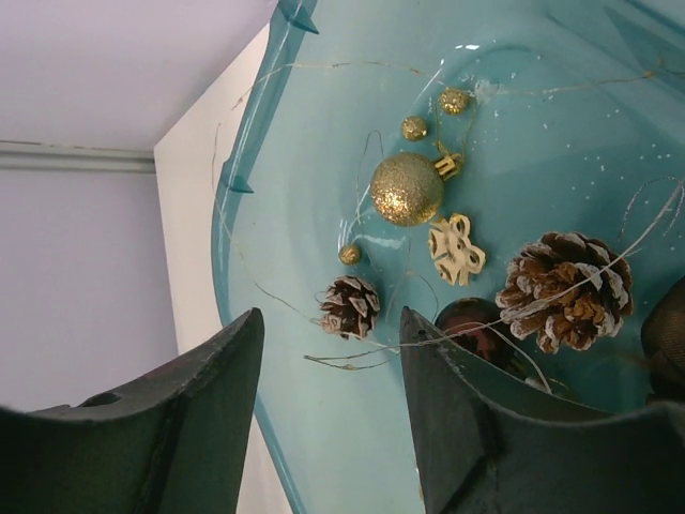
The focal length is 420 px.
### How much greater is the camera distance to pixel (378, 410) than to pixel (551, 148), in millimetres? Answer in a sentence.
The range offset of pixel (378, 410) beyond pixel (551, 148) is 106 millimeters.

### How much greater is the camera distance to pixel (179, 133) than to pixel (343, 467), in millimetres? Answer in a sentence.
The range offset of pixel (179, 133) beyond pixel (343, 467) is 212 millimeters.

### How much greater is the camera distance to pixel (358, 293) than to pixel (359, 26), in millimetres? Answer in a sentence.
The range offset of pixel (358, 293) beyond pixel (359, 26) is 63 millimeters.

### Pixel (580, 382) is how far from the camera, in millimetres? Answer in a sentence.
The distance from the camera to pixel (580, 382) is 177 millimeters.

### Estimate the distance that separates pixel (358, 293) and pixel (179, 133). I need it in millimetres. Answer in a sentence.
The actual distance between pixel (358, 293) and pixel (179, 133) is close to 400 millimeters.

